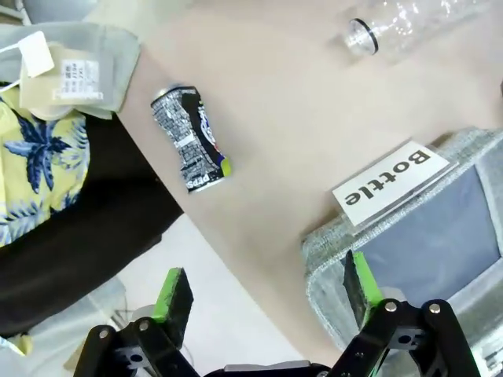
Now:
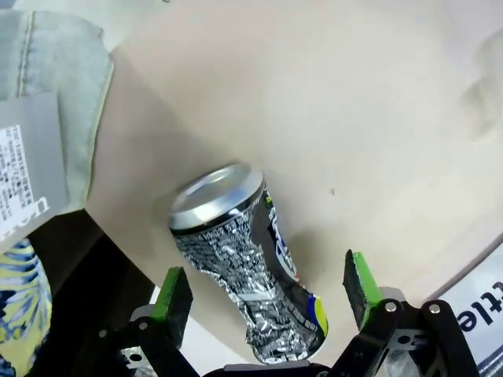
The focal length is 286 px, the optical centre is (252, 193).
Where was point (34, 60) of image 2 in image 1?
[106, 42]
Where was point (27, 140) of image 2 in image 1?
[100, 68]
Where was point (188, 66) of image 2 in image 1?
[172, 48]
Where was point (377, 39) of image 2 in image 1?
[261, 24]
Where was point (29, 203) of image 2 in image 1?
[96, 91]
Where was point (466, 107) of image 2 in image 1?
[329, 50]
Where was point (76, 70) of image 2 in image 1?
[123, 49]
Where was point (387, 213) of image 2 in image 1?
[275, 115]
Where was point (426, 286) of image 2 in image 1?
[324, 178]
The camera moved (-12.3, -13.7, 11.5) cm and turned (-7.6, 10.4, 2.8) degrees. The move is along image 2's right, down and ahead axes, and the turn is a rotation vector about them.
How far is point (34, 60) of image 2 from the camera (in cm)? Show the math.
Same point in image 1: (106, 42)
Lens distortion: too large to triangulate
Depth by eye ≈ 9.6 cm
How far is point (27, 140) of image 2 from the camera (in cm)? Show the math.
Same point in image 1: (100, 68)
Lens distortion: too large to triangulate
Depth by eye ≈ 9.2 cm
